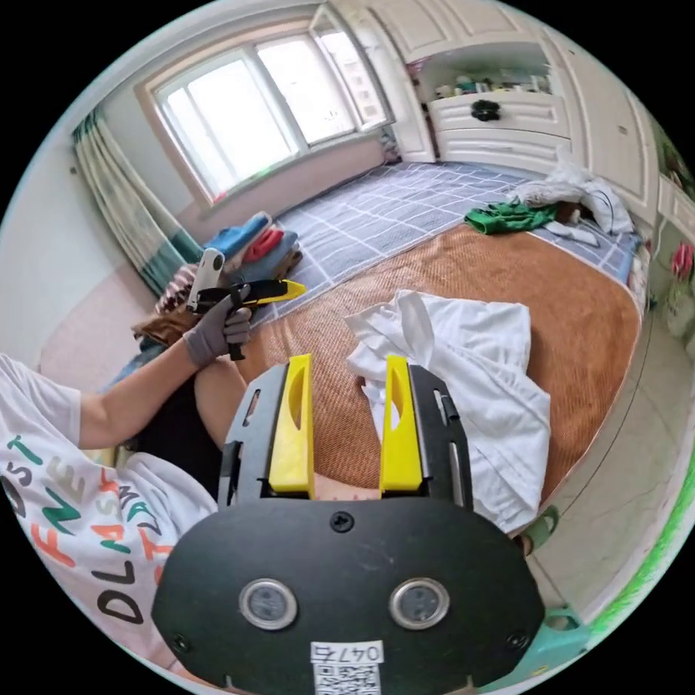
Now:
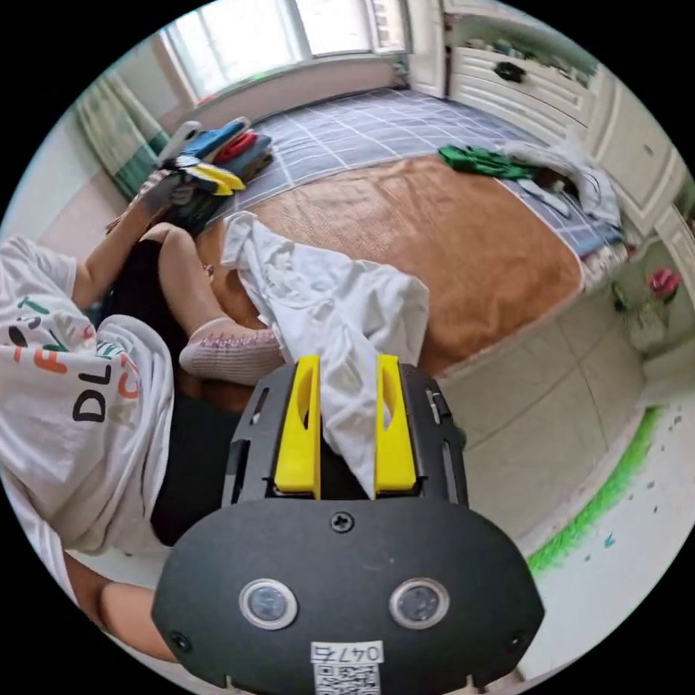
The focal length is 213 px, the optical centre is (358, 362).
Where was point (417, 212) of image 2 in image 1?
[480, 294]
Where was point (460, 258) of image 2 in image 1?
[543, 338]
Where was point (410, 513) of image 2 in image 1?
on the gripper
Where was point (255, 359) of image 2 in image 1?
hidden
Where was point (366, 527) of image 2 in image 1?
on the gripper
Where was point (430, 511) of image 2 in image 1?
on the gripper
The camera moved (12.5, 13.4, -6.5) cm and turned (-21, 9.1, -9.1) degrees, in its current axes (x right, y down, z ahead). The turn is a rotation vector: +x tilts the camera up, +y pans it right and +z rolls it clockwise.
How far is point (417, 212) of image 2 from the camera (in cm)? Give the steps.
Match in image 1: (480, 294)
Lens distortion: too large to triangulate
Estimated depth ~ 56.2 cm
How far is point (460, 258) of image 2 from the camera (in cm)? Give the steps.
Match in image 1: (543, 338)
Lens distortion: too large to triangulate
Estimated depth ~ 49.7 cm
